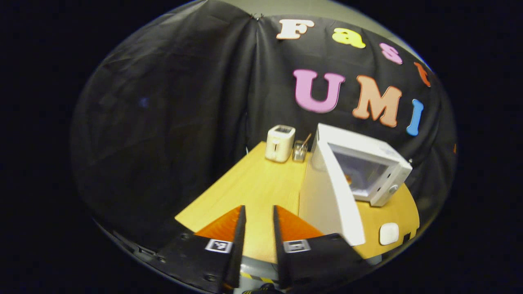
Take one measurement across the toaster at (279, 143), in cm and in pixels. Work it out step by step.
True span: about 13.2 cm
Edge pixels: (267, 141), (292, 146)
Span in the image = sqrt((292 - 267)^2 + (146 - 141)^2) = 25 px
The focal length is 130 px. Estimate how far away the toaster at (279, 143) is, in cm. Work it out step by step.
Distance = focal length * true span / span in the image = 130 * 13.2 / 25 = 68.6 cm
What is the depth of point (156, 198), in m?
0.426
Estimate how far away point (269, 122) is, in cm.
90.1
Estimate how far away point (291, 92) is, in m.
0.752
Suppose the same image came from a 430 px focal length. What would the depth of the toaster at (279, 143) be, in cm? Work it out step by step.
Distance = focal length * true span / span in the image = 430 * 13.2 / 25 = 227.0 cm
